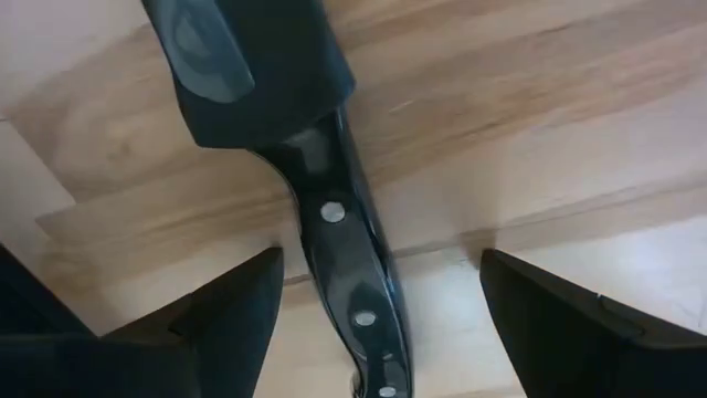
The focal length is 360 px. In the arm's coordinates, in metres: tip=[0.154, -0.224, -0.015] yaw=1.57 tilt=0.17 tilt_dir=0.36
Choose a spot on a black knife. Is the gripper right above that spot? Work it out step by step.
Black knife: pixel (348, 275)
Where the gripper would land: (388, 265)
Offset right in the picture ≈ -0.013 m
Offset up in the picture ≈ 0.000 m
Picture right, in the arm's axes = (cos(yaw), sin(yaw)) = (cos(1.57), sin(1.57)) = (0.001, 1.000)
Picture up, in the arm's axes = (-sin(yaw), cos(yaw)) = (-1.000, 0.001)
Move = offset right × picture right + offset up × picture up = -0.013 × (0.001, 1.000) + 0.000 × (-1.000, 0.001) = (0.000, -0.013) m
Goal = tip + move = (0.154, -0.224) + (0.000, -0.013) = (0.154, -0.237) m
Distance to move = √(0.000² + (-0.013)²) = 0.013 m
Lined up (within 0.02 m)? 0.013 < 0.02, so yes
